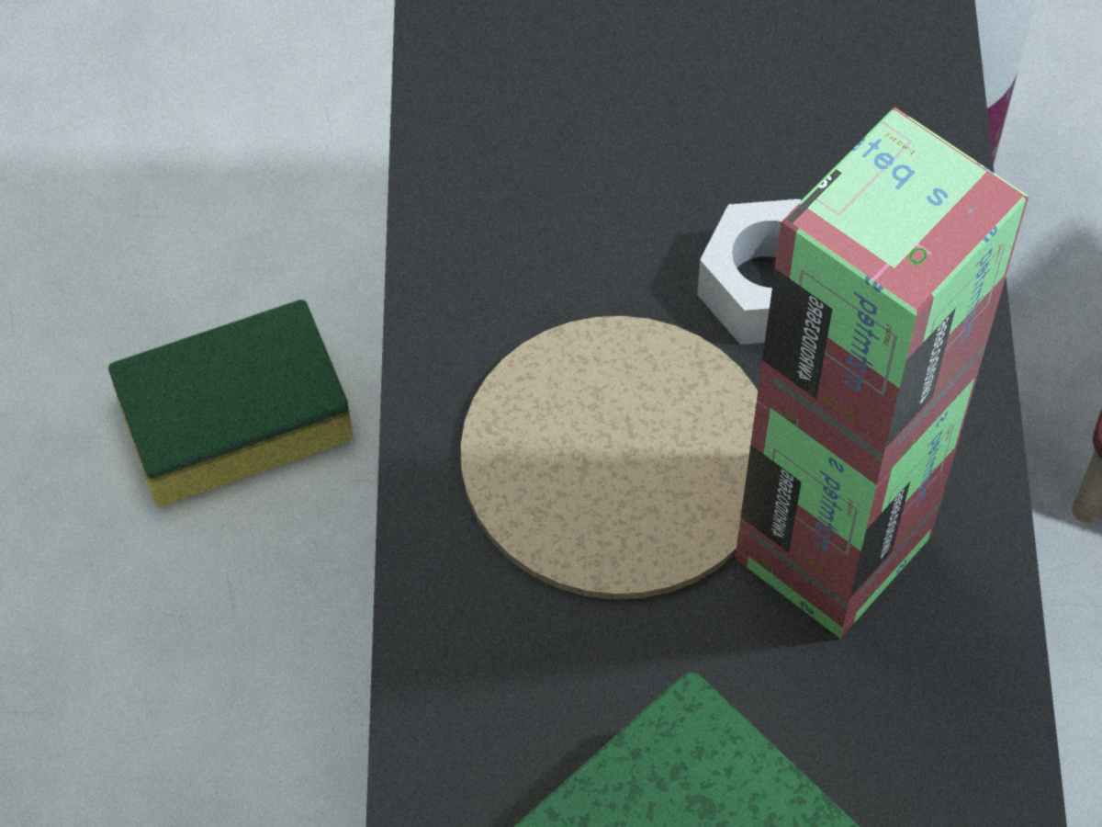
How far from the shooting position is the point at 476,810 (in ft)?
2.268

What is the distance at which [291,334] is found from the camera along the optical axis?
1049 mm

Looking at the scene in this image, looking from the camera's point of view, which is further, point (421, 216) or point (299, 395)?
point (299, 395)

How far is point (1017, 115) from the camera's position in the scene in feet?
3.750

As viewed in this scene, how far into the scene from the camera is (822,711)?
2.314 feet

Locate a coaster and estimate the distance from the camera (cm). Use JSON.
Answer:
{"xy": [612, 457], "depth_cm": 74.1}

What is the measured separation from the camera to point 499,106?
0.810 metres

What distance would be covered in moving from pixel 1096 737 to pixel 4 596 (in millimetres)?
449

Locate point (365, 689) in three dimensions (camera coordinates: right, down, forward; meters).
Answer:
(-0.075, 0.112, 1.004)

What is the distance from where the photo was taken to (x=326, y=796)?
0.981 m

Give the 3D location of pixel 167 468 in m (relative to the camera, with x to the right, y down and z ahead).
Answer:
(-0.158, 0.022, 1.019)

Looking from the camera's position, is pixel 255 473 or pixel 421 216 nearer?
pixel 421 216

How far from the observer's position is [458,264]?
0.780 m

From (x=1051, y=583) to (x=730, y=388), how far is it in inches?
12.69

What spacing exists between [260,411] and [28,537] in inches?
4.40

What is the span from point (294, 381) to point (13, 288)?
0.494 feet

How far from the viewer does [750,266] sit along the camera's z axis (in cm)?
77.9

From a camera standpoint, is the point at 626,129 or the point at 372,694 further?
the point at 626,129
